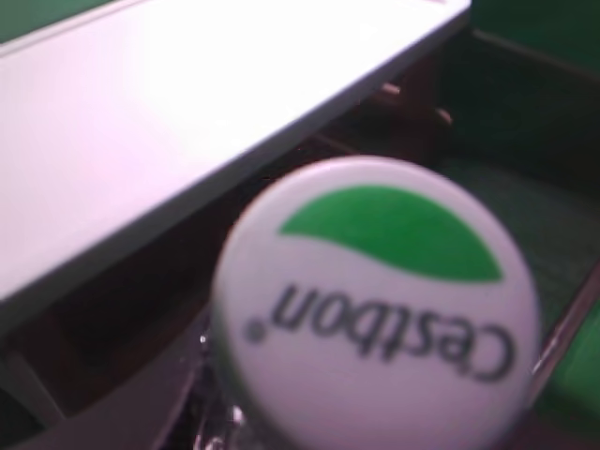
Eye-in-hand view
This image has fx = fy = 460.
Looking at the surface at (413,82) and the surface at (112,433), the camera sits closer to the surface at (112,433).
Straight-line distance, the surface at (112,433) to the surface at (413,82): 35.4 cm.
